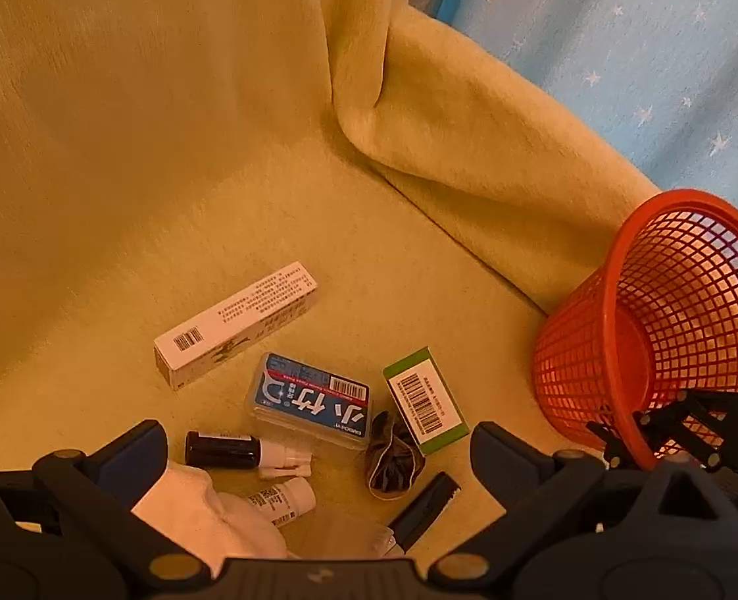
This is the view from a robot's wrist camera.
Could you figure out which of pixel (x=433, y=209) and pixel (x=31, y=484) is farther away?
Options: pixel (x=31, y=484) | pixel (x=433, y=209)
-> pixel (x=433, y=209)
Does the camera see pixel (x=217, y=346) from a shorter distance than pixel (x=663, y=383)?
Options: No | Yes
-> Yes
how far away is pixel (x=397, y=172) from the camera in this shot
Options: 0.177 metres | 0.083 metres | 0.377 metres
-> 0.377 metres
